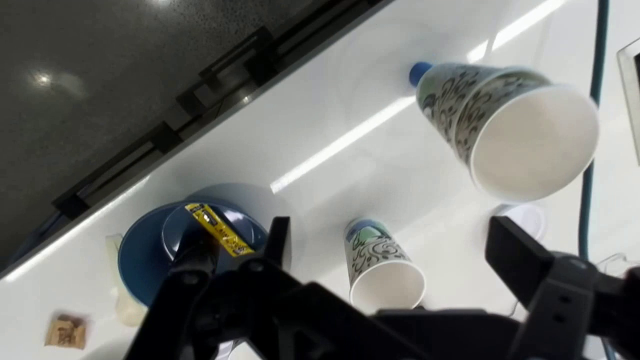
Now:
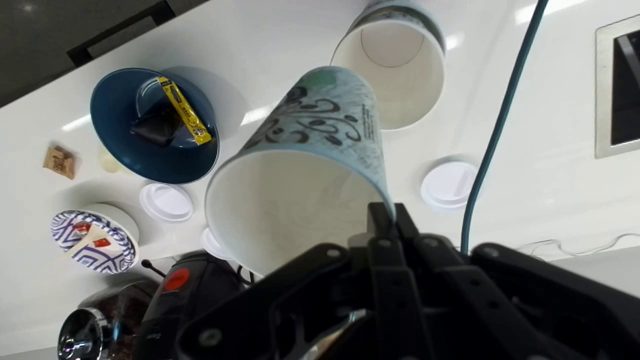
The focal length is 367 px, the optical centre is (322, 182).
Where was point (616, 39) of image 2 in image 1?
[635, 57]
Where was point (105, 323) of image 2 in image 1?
out of view
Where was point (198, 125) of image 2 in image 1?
[238, 243]
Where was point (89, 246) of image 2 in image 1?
out of view
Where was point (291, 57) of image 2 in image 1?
[332, 147]
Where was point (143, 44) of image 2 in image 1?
[164, 174]
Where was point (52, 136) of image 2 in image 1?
[58, 305]
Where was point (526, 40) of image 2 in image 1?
[595, 76]
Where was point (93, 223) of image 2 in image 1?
out of view
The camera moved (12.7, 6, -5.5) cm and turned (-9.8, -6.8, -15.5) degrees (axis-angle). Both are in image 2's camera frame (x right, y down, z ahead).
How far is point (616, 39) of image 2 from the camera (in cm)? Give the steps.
In image 1: (635, 57)
Lens distortion: small
With the camera's turn undone = (635, 57) rotated by (9.8, 6.8, 15.5) degrees = (779, 77)
Shift in x = 779 − 616 = 163 px
Pixels from centre = 779 − 322 = 457 px
Depth = (focal length × move right − pixels from centre × move ahead) / shift = (367 × 12.7 − 457 × (-5.5)) / 163 = (4660.9 − (-2513.5)) / 163 = 7174.4 / 163 = 44.0 cm
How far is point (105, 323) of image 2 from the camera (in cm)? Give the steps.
In image 1: out of view, so can't triangulate
Depth ≈ 70.1 cm
